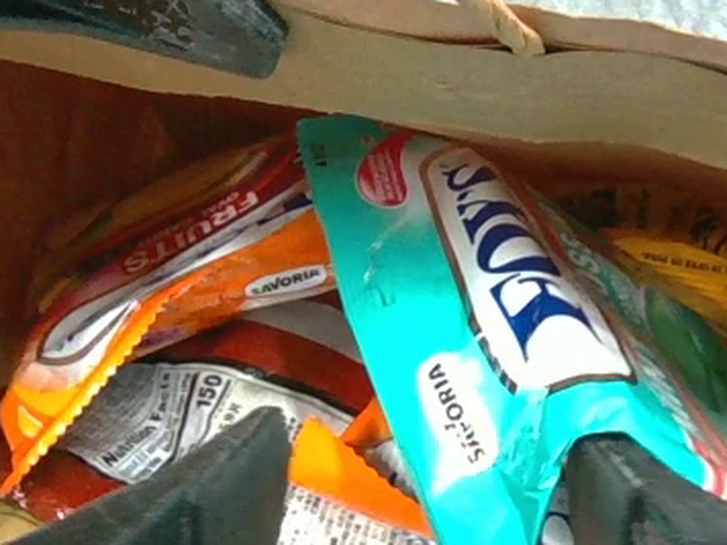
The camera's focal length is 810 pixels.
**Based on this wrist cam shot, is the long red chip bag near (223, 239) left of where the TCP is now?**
Yes.

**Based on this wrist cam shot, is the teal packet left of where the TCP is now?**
No.

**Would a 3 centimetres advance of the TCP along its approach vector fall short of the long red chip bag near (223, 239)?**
Yes.

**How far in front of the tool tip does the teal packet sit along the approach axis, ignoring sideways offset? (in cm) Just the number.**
0.7

